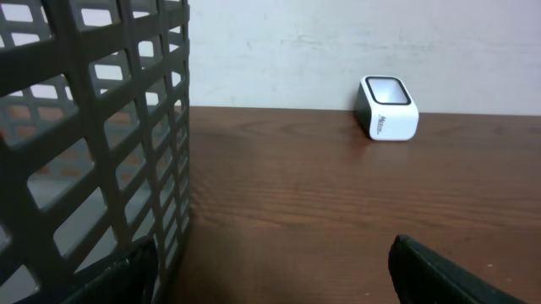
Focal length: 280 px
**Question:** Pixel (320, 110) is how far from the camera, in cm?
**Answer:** 60.9 centimeters

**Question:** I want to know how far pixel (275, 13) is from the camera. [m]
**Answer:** 0.514 meters

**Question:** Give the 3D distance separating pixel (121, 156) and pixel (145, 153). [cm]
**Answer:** 2.4 centimeters

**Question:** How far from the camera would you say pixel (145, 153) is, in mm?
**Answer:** 146 millimeters

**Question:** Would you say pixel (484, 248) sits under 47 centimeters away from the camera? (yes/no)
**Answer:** yes

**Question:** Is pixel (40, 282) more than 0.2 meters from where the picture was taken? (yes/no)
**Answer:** no

